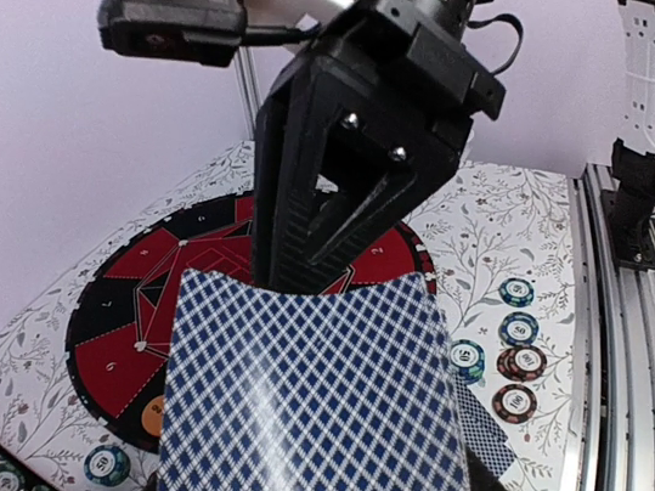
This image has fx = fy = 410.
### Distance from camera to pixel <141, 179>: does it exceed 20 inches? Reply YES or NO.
YES.

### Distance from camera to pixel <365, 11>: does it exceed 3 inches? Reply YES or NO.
YES.

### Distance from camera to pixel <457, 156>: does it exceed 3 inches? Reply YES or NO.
YES.

